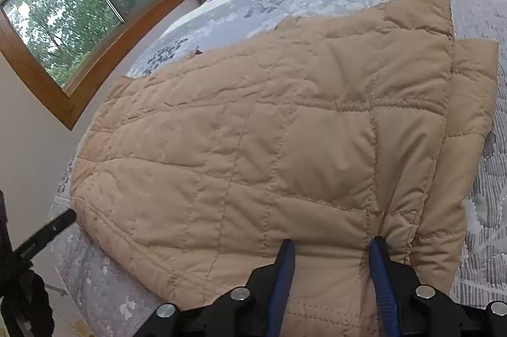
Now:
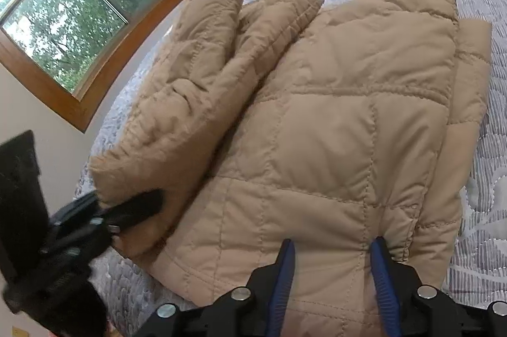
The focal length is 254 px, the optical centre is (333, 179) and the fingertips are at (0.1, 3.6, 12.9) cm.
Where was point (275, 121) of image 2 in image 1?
[281, 130]
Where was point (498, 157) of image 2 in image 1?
[505, 176]
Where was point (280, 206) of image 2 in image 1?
[285, 213]
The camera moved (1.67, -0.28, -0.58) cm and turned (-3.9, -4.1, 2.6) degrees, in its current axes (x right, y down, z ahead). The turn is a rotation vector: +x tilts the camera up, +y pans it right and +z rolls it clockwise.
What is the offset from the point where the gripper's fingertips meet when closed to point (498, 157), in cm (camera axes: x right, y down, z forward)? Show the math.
Same point in image 1: (505, 176)
Lens distortion: too large to triangulate
Depth: about 12.9 cm
Right of the camera: about 10.0 cm
Down from the camera: about -1.3 cm
Offset = (right, down, depth) - fingertips = (10.0, -1.3, 12.9) - (0.1, 3.6, 12.9) = (9.9, -4.9, 0.0) cm
Would closing now pinch that exact spot? no
